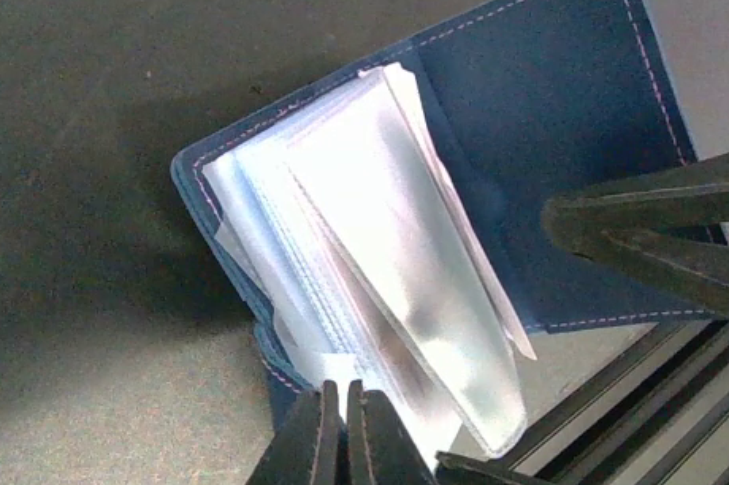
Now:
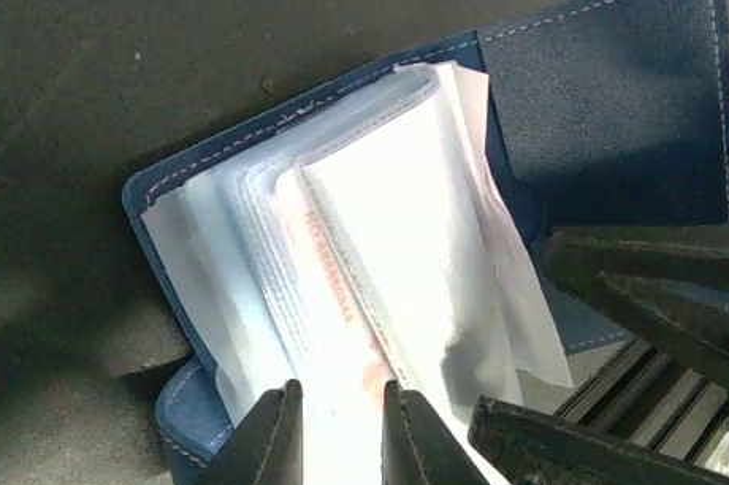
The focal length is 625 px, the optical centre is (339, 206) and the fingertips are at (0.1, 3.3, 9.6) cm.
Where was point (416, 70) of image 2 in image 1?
[371, 74]
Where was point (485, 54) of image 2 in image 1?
[424, 56]
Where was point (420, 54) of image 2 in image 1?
[379, 59]
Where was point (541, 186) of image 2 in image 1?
[494, 168]
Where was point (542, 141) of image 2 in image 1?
[490, 127]
